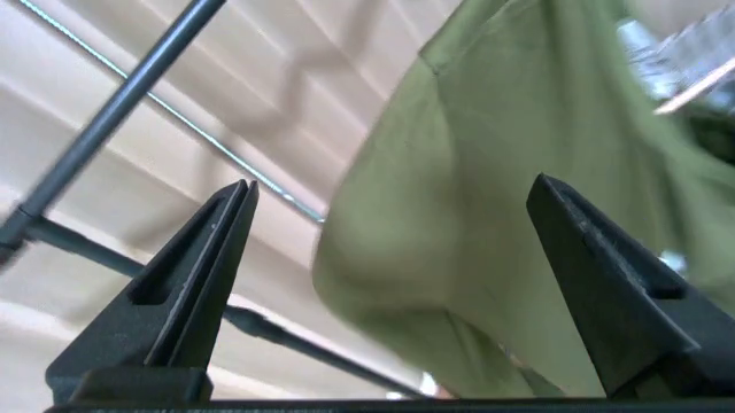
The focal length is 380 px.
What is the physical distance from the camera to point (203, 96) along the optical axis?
1.889ft

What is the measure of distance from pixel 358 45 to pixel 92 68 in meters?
0.41

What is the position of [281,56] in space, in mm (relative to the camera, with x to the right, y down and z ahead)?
(-128, -233, 599)

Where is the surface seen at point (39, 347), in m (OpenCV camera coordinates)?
(-0.576, 0.258, 0.671)

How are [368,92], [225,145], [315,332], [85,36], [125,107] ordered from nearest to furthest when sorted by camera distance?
[125,107]
[85,36]
[225,145]
[368,92]
[315,332]

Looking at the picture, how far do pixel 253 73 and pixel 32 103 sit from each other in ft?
1.01

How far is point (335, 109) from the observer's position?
0.67m

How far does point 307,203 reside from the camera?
28.28 inches

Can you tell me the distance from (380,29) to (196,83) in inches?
12.60

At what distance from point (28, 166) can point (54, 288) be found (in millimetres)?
214

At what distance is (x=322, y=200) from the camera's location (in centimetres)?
72.8

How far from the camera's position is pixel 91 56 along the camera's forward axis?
0.49m

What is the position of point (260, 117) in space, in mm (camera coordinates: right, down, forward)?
(-177, -149, 652)

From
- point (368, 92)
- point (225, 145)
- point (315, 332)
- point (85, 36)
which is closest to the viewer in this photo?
point (85, 36)

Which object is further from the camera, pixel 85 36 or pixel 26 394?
pixel 26 394

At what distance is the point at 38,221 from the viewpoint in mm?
374

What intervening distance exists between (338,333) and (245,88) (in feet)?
2.02

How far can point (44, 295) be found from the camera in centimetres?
61.8

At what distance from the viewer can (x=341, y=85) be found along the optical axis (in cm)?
67.7

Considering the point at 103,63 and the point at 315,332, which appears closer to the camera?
the point at 103,63

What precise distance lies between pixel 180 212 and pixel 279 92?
0.28 m

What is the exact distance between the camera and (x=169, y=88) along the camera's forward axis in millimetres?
541

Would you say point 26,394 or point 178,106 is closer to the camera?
point 178,106
